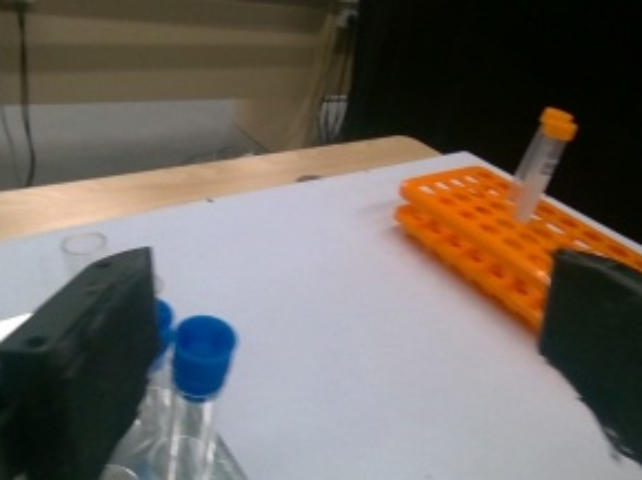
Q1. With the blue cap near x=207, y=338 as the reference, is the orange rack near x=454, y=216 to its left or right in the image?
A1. right

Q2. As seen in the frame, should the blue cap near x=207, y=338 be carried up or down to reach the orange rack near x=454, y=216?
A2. up

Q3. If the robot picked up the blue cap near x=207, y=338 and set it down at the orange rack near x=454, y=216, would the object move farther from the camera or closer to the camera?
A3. farther

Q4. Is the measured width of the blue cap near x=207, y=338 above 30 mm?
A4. no

